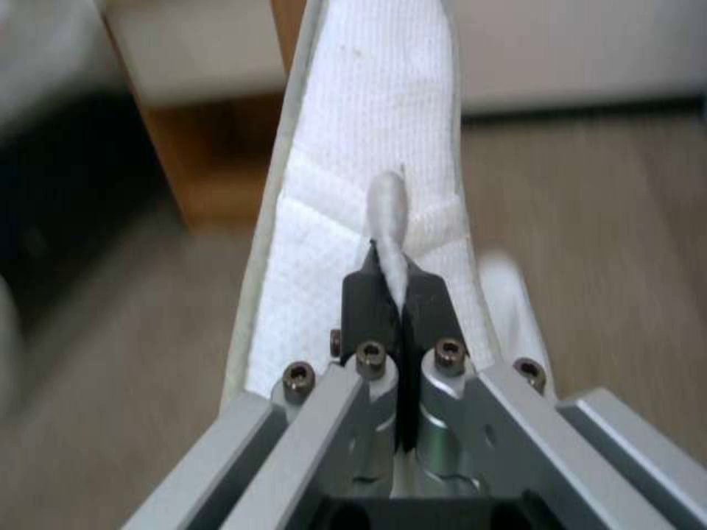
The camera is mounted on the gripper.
distance camera to point x=185, y=29: 663 mm.
distance camera to point x=76, y=262: 882 mm.
distance camera to point x=22, y=345: 782 mm.
distance camera to point x=504, y=135: 1001 mm.
distance camera to point x=109, y=280: 935 mm.
distance camera to point x=604, y=83: 842 mm.
range to point x=568, y=63: 846 mm.
straight-line distance point x=568, y=63 to point x=76, y=262: 1253 mm.
